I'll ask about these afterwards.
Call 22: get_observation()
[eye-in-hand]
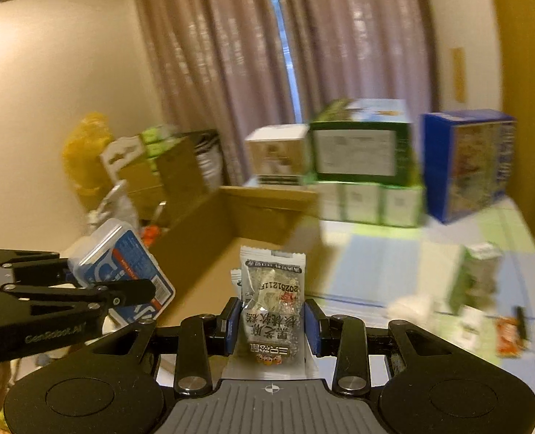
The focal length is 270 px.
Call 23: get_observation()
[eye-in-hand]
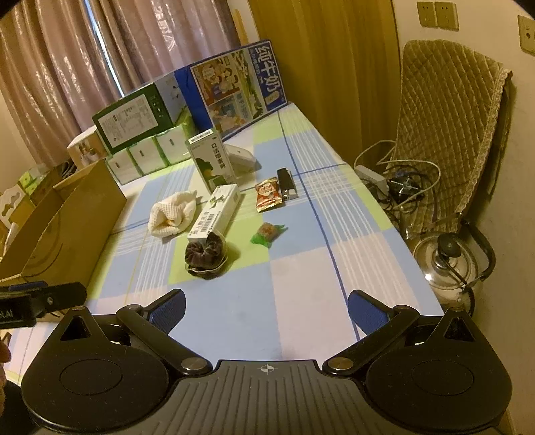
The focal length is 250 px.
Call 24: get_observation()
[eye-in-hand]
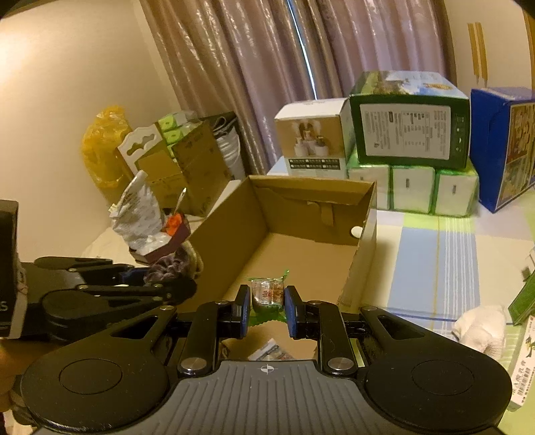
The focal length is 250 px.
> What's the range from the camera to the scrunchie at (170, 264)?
22.8 centimeters
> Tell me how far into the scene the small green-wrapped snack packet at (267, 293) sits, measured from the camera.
13.3 centimeters
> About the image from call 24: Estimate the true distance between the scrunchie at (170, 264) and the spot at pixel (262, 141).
153.7 centimeters
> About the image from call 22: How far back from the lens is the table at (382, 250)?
49.4 centimeters
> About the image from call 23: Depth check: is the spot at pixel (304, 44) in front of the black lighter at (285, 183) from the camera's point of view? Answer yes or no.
No
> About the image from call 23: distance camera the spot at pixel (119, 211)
52.1 centimeters
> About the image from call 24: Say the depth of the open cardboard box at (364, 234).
25.3 centimeters
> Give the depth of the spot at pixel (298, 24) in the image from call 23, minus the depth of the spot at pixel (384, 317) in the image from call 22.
21.4 centimeters
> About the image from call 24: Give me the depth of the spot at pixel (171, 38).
131.5 centimeters
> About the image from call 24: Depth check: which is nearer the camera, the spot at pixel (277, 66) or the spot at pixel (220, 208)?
The spot at pixel (220, 208)
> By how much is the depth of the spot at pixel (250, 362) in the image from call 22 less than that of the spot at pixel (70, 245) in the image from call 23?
22.9 centimeters
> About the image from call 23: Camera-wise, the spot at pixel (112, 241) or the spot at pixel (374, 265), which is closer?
The spot at pixel (374, 265)
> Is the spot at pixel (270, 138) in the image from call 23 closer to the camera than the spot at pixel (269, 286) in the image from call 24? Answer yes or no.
No
